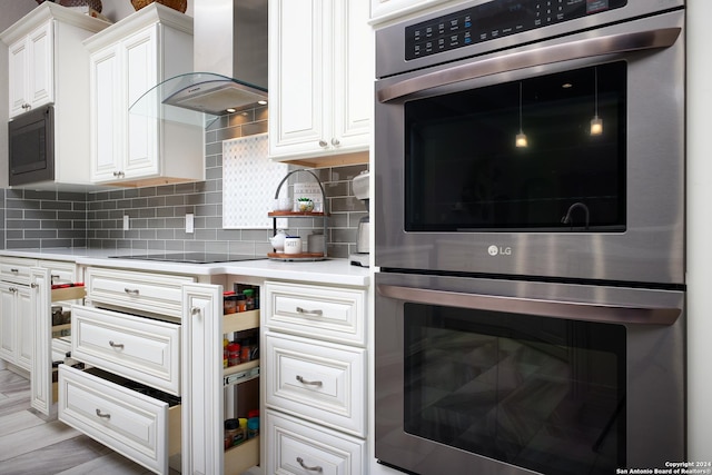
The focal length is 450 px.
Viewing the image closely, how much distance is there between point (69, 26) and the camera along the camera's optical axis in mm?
2980

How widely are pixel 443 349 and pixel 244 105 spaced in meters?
1.83

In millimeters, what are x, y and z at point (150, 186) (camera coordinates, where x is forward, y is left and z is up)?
(3127, 1439, 359)

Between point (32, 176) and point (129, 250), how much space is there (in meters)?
0.84

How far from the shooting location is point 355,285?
1342 mm

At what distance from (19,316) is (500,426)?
307 cm

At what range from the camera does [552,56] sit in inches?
37.1

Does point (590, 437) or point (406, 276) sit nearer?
point (590, 437)

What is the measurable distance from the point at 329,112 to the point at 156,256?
1.27 m

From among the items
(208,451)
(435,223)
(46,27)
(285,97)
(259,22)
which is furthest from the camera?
(46,27)

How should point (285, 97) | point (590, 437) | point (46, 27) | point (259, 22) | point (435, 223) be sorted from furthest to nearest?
1. point (46, 27)
2. point (259, 22)
3. point (285, 97)
4. point (435, 223)
5. point (590, 437)

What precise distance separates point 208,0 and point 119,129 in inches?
42.6

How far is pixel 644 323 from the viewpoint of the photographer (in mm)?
863

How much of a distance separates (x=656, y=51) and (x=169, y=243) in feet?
9.36

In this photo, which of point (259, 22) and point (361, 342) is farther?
point (259, 22)

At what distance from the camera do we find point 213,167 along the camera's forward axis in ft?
8.96

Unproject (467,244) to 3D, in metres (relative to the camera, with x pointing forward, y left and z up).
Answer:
(1.09, -0.27, -0.02)

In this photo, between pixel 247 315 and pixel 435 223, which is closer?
pixel 435 223

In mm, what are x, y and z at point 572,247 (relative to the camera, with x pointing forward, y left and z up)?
(945, -459, -21)

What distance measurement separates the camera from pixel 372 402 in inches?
51.3

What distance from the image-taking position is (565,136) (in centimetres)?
96

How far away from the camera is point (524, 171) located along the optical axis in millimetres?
1015

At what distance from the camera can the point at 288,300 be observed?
1513mm
